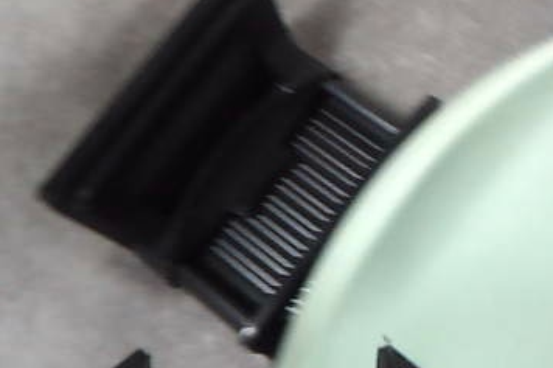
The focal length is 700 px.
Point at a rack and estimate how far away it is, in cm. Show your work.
Location: (199, 159)
Edge pixels: (156, 272), (310, 56)
Size in the image = sqrt((310 - 156)^2 + (272 - 56)^2) = 265 px
True size: about 11.1 cm
Distance from the camera = focal length * true size / size in the image = 700 * 11.1 / 265 = 29.3 cm
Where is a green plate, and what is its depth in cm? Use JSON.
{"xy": [527, 270], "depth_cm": 20.2}
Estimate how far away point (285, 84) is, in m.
0.29
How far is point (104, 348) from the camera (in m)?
0.31
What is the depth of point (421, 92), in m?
0.31
